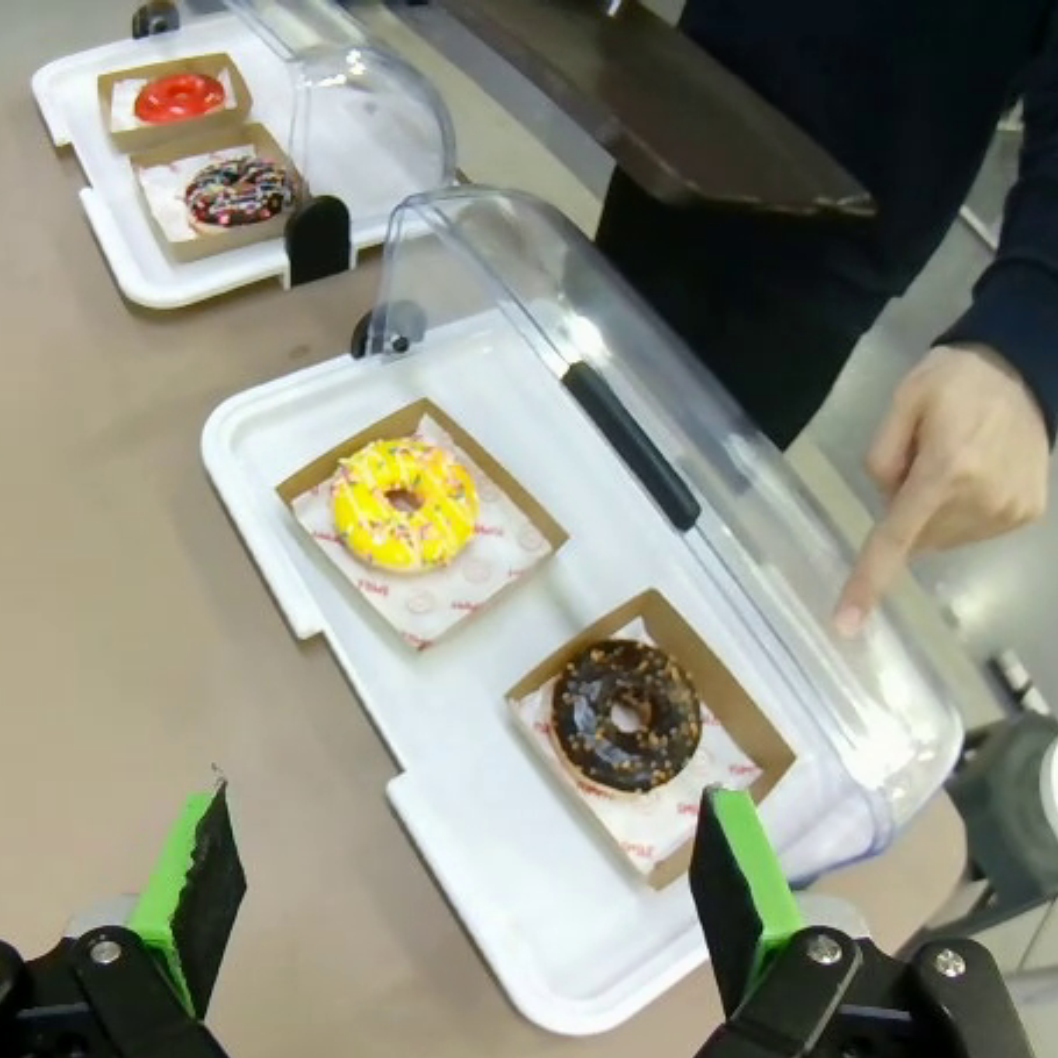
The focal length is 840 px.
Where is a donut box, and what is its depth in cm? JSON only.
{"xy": [645, 831], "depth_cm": 47.8}
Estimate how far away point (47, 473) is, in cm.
53.4
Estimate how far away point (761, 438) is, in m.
0.410
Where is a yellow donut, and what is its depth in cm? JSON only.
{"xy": [403, 494], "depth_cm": 53.2}
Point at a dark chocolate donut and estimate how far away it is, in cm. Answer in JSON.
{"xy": [619, 673], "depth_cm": 48.4}
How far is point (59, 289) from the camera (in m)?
0.611
